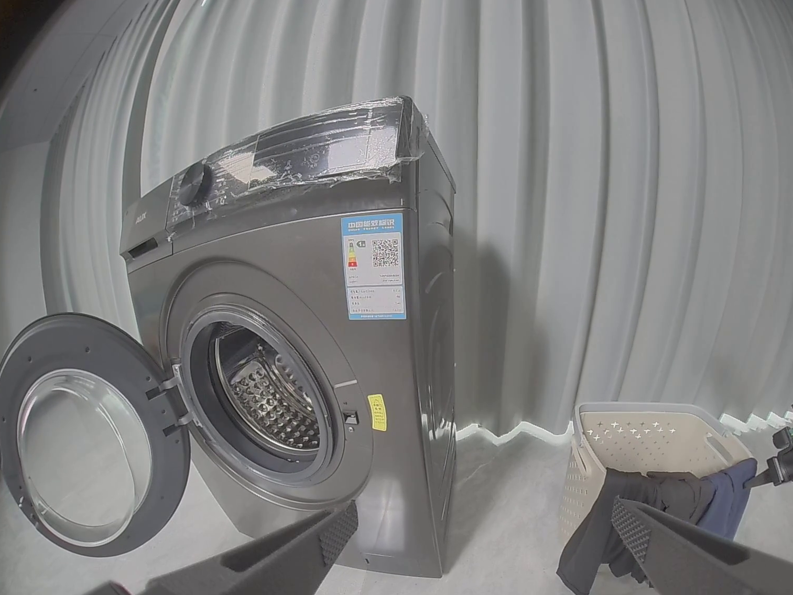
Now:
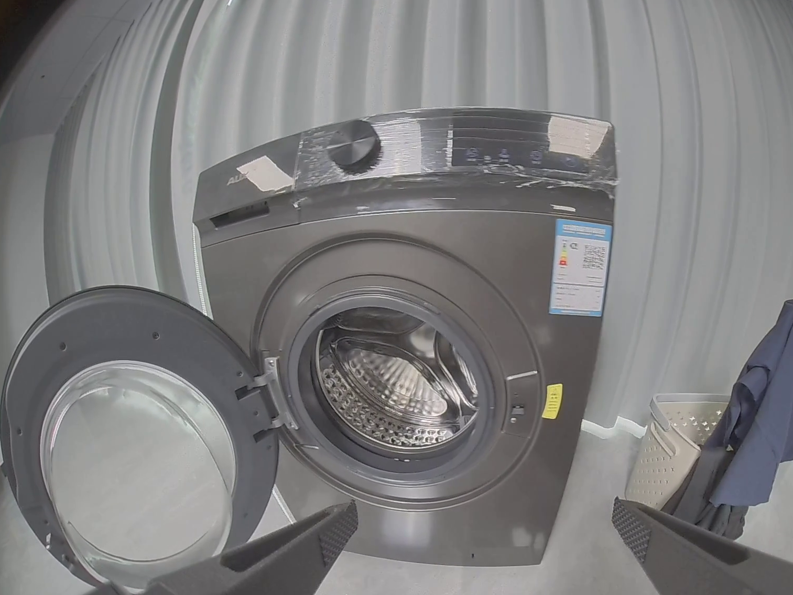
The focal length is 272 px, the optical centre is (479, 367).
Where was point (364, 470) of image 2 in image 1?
[255, 468]
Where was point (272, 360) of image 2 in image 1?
[176, 367]
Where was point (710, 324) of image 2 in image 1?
[672, 323]
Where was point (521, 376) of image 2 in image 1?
[345, 385]
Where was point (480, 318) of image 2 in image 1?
[298, 327]
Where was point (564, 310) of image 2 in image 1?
[364, 315]
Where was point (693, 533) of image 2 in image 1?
on the gripper
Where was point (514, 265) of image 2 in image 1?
[310, 273]
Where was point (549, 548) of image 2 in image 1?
[458, 562]
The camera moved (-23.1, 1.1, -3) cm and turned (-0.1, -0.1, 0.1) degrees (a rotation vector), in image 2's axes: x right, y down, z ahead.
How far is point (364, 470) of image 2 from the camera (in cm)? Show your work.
In image 1: (255, 468)
Lens distortion: too large to triangulate
Estimated depth ≈ 44.6 cm
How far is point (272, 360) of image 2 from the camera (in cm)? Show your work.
In image 1: (176, 367)
Lens distortion: too large to triangulate
Estimated depth ≈ 36.9 cm
